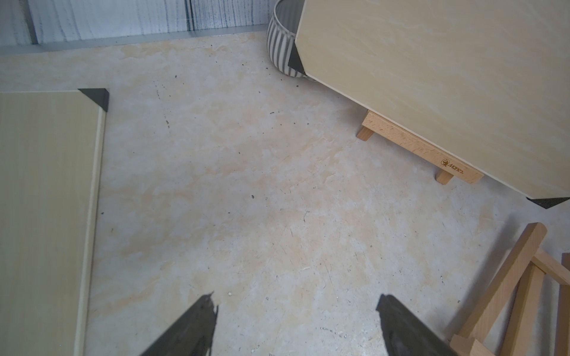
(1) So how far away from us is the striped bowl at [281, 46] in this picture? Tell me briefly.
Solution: Around 29.4 centimetres.
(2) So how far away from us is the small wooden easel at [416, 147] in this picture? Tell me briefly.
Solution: Around 28.5 centimetres.
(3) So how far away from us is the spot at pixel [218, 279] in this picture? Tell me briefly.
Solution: Around 23.5 centimetres.
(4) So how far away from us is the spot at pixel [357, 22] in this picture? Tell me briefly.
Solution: Around 21.9 centimetres.
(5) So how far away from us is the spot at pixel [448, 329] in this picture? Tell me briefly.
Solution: Around 26.6 centimetres.
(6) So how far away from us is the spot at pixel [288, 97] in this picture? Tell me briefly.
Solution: Around 34.1 centimetres.
